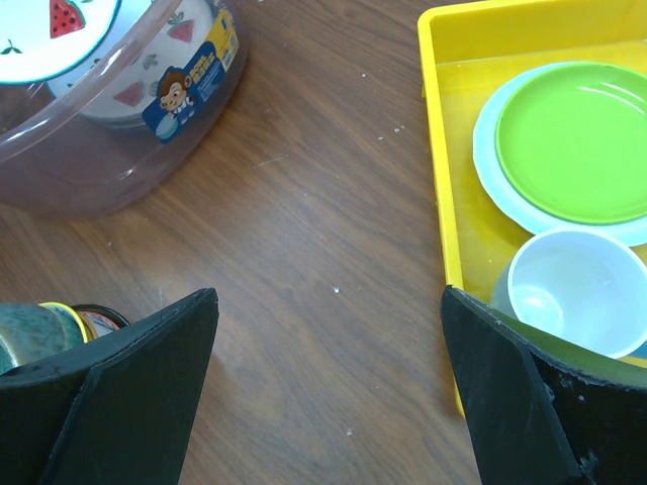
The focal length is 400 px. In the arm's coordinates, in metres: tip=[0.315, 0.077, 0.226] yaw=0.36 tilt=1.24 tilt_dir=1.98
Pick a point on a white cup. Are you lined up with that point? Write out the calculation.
White cup: pixel (573, 283)
Where the gripper would land if lowered straight down: (367, 355)
Offset right in the picture ≈ 0.158 m
Offset up in the picture ≈ 0.044 m
Picture right, in the arm's axes = (cos(yaw), sin(yaw)) = (cos(0.36), sin(0.36)) = (0.936, 0.352)
Picture up, in the arm's axes = (-sin(yaw), cos(yaw)) = (-0.352, 0.936)
Move = offset right * picture right + offset up * picture up = 0.158 * (0.936, 0.352) + 0.044 * (-0.352, 0.936) = (0.132, 0.097) m
Target = tip + move = (0.315, 0.077) + (0.132, 0.097) = (0.447, 0.174) m
Distance to move = sqrt(0.132^2 + 0.097^2) = 0.164 m
Lined up (within 0.02 m)? 0.164 >= 0.02, so no
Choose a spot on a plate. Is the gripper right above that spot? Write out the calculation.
Plate: pixel (571, 128)
Where the gripper would land if lowered straight down: (367, 355)
Offset right in the picture ≈ 0.187 m
Offset up in the picture ≈ 0.184 m
Picture right, in the arm's axes = (cos(yaw), sin(yaw)) = (cos(0.36), sin(0.36)) = (0.936, 0.352)
Picture up, in the arm's axes = (-sin(yaw), cos(yaw)) = (-0.352, 0.936)
Move = offset right * picture right + offset up * picture up = 0.187 * (0.936, 0.352) + 0.184 * (-0.352, 0.936) = (0.110, 0.238) m
Target = tip + move = (0.315, 0.077) + (0.110, 0.238) = (0.425, 0.315) m
Distance to move = sqrt(0.110^2 + 0.238^2) = 0.262 m
Lined up (within 0.02 m)? 0.262 >= 0.02, so no
